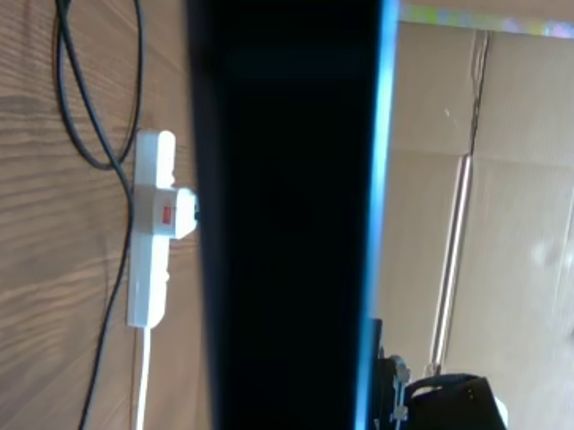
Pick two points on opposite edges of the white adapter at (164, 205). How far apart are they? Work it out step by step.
Physical span ≈ 20.2 cm
Opposite edges: (160, 320), (167, 132)
Span in the image = sqrt((167 - 160)^2 + (320 - 132)^2) = 188 px
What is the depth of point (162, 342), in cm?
66.1
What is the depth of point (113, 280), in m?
0.488
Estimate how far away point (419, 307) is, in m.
0.935
